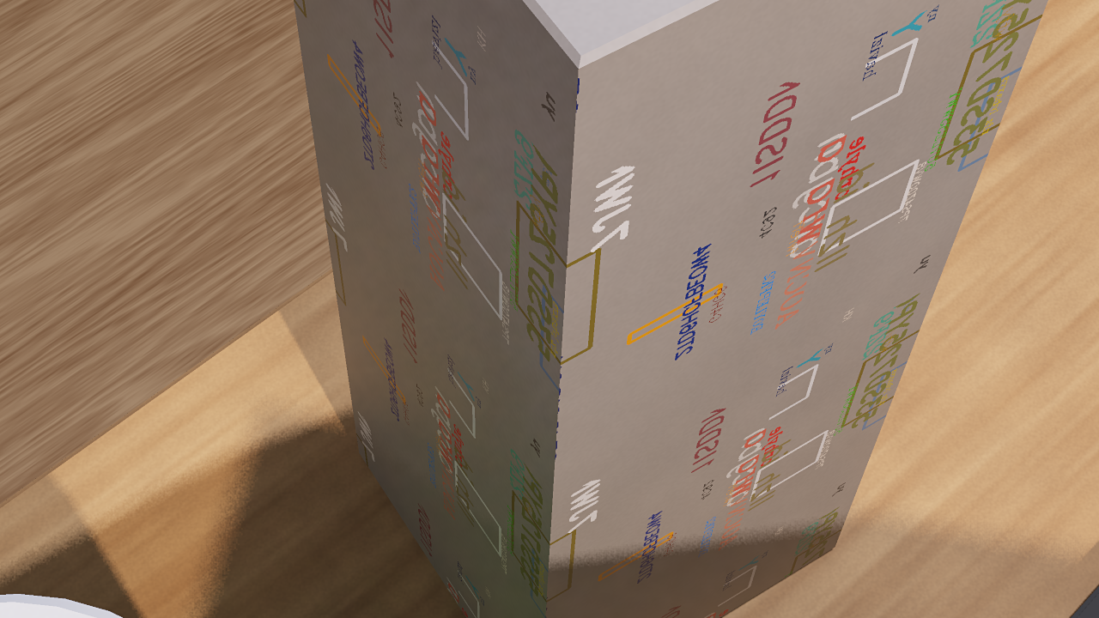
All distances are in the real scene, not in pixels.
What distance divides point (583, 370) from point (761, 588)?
0.500 ft

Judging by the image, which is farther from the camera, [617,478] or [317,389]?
[317,389]

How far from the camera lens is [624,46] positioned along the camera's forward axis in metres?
0.19

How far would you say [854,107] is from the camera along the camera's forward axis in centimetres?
23.2

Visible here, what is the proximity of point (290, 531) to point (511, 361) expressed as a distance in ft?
0.48

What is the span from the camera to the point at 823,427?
32.5cm

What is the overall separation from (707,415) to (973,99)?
6.7 cm

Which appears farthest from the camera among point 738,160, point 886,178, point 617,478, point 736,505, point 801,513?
point 801,513

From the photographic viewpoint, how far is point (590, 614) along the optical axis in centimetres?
33.2

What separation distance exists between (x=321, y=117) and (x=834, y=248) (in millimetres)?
86

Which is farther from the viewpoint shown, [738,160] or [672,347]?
[672,347]

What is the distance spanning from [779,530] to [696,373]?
9.7 centimetres

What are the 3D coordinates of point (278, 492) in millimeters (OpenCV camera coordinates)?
(-60, 40, 398)

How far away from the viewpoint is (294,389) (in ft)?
1.35

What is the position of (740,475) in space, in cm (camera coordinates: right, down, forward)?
(3.4, 3.0, 32.0)

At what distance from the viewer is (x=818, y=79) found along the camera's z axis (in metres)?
0.22

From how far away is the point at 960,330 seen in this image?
424 millimetres

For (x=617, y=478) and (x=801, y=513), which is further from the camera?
(x=801, y=513)

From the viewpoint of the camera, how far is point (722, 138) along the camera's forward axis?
218 millimetres

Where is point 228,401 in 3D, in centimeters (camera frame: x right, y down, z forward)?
(-7.3, 2.1, 40.9)

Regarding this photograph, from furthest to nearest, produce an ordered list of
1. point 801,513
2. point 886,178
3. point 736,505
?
point 801,513
point 736,505
point 886,178

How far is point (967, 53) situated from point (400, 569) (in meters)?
0.20

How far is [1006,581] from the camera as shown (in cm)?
39.1
